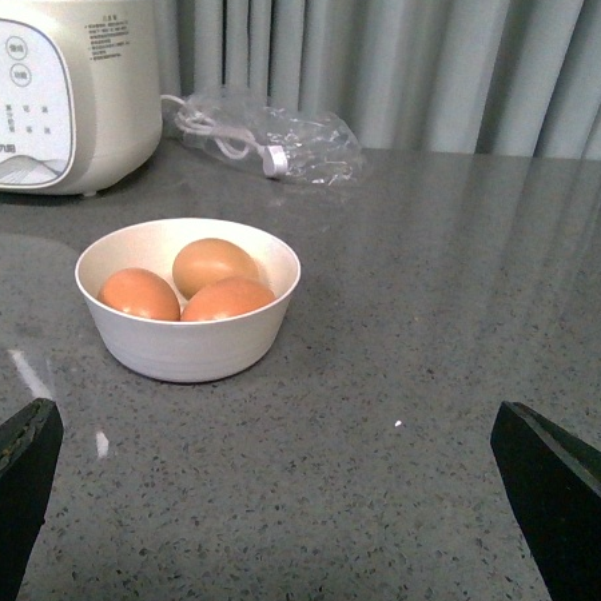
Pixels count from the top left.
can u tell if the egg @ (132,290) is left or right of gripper left
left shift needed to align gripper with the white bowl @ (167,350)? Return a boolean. true
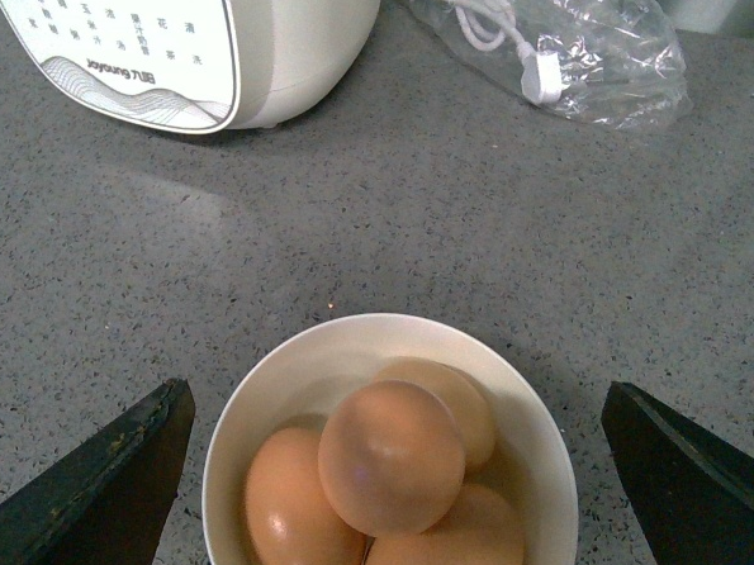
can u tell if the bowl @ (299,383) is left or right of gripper left
